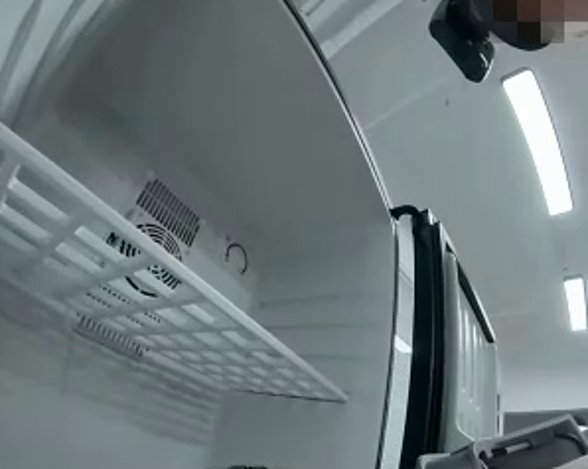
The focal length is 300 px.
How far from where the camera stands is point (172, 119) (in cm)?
32.2

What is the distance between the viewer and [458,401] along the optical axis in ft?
0.891

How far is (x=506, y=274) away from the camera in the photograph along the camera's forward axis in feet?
11.569

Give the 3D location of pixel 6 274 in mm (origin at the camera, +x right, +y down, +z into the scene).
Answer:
(-215, 16, 165)

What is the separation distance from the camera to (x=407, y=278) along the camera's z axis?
14.51 inches

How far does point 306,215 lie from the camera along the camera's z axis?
1.373 feet

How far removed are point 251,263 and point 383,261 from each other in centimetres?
19.7

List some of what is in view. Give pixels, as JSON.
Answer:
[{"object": "wire shelf", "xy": [129, 296]}]

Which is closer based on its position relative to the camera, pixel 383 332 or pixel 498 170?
pixel 383 332

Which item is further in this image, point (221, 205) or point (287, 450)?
point (221, 205)

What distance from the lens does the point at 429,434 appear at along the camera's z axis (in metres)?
0.234

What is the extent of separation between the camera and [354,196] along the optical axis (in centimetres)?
38.4

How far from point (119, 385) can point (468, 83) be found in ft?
9.748

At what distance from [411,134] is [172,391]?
115.49 inches

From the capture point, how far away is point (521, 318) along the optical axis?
3.952m

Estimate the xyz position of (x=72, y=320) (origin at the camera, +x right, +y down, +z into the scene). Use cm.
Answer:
(-19.8, 6.7, 21.4)

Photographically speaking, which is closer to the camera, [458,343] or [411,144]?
[458,343]

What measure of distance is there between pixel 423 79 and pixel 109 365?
280.0 centimetres
